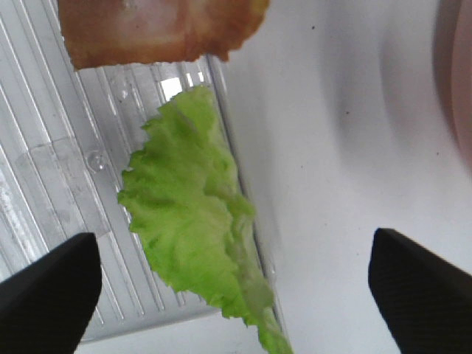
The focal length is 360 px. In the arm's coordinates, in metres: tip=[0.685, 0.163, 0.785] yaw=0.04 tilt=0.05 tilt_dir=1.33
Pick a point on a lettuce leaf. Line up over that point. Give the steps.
Lettuce leaf: pixel (196, 222)
Where the gripper would land: (230, 192)
Error right in the picture ~ -0.015 m
Error up in the picture ~ -0.010 m
Picture right, in the arm's axes = (cos(yaw), sin(yaw)) = (cos(0.04), sin(0.04)) = (0.999, 0.040)
Picture up, in the arm's axes = (-sin(yaw), cos(yaw)) = (-0.040, 0.999)
Move = error right * picture right + error up * picture up = -0.015 * (0.999, 0.040) + (-0.010) * (-0.040, 0.999) = (-0.015, -0.011) m
Target = tip + move = (0.685, 0.163) + (-0.015, -0.011) = (0.670, 0.152) m
Length of the move = sqrt((-0.015)**2 + (-0.011)**2) = 0.019 m
Lined up already (within 0.02 m)? 0.019 < 0.02, so yes
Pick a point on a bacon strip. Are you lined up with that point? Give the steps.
Bacon strip: pixel (155, 29)
Where the gripper would land: (230, 192)
Error right in the picture ~ -0.031 m
Error up in the picture ~ 0.071 m
Picture right, in the arm's axes = (cos(yaw), sin(yaw)) = (cos(0.04), sin(0.04)) = (0.999, 0.040)
Picture up, in the arm's axes = (-sin(yaw), cos(yaw)) = (-0.040, 0.999)
Move = error right * picture right + error up * picture up = -0.031 * (0.999, 0.040) + 0.071 * (-0.040, 0.999) = (-0.034, 0.070) m
Target = tip + move = (0.685, 0.163) + (-0.034, 0.070) = (0.651, 0.233) m
Length of the move = sqrt((-0.034)**2 + 0.070**2) = 0.078 m
Lined up (within 0.02 m)? 0.078 >= 0.02, so no
